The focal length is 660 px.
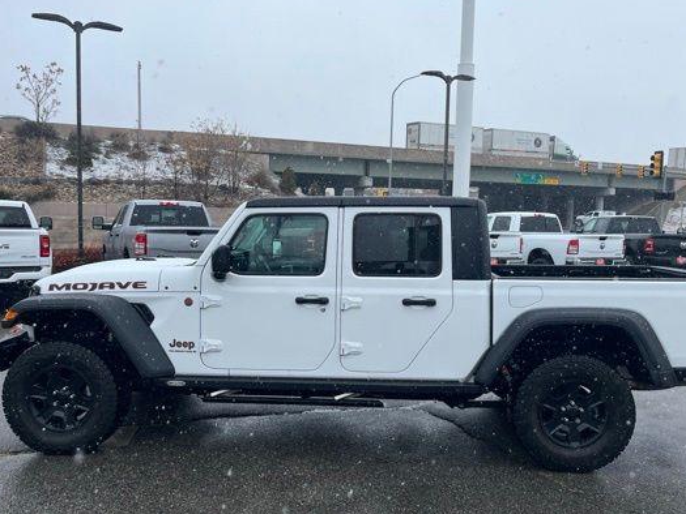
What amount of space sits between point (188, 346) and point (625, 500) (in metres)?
3.18

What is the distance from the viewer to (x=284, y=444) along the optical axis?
5.25m

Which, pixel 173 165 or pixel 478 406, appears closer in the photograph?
pixel 478 406

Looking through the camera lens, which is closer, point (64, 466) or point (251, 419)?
point (64, 466)

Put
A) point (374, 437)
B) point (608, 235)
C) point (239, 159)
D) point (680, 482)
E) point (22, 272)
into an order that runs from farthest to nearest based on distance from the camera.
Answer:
point (239, 159) > point (608, 235) > point (22, 272) > point (374, 437) > point (680, 482)

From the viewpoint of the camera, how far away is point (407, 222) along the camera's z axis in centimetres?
481

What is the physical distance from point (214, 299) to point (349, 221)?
113cm

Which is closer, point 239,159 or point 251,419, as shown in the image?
point 251,419

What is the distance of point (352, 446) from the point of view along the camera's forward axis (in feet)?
17.1

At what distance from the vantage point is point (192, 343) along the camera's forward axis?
4830 mm

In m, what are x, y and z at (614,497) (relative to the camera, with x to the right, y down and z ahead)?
(1.80, 1.60, 4.30)

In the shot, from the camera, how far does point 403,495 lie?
4317 mm

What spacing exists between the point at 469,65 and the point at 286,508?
16313 millimetres

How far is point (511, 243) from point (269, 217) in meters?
13.5

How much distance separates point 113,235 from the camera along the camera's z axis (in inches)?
570

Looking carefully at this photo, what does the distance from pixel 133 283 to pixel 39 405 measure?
1.16m

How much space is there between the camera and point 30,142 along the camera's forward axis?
38.8 meters

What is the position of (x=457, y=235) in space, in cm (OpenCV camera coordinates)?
(83, -16, 474)

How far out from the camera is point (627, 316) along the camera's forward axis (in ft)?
14.8

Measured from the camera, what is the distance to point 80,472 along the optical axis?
4.64 meters

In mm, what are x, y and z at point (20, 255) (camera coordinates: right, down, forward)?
(-4972, -31, 10321)

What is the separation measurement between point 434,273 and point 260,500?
75.8 inches

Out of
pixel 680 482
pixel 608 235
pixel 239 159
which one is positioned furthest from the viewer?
pixel 239 159
